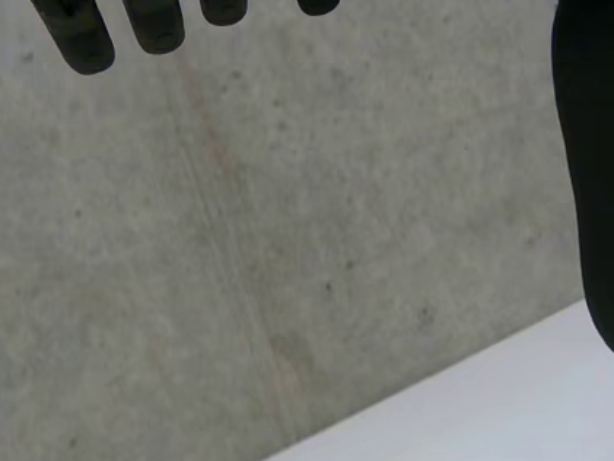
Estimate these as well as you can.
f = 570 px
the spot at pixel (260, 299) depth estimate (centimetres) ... 65.3
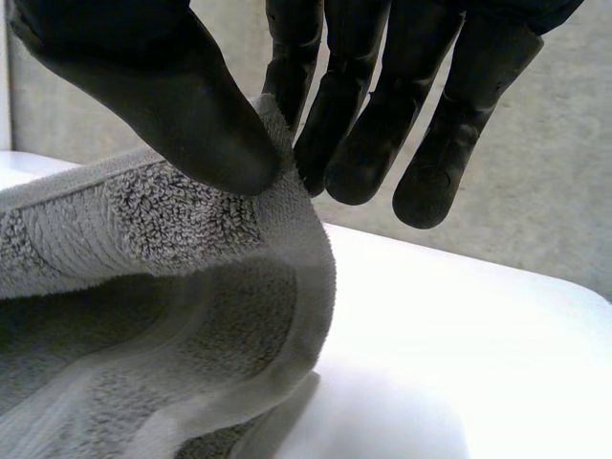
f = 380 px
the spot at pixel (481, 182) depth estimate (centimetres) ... 60.4
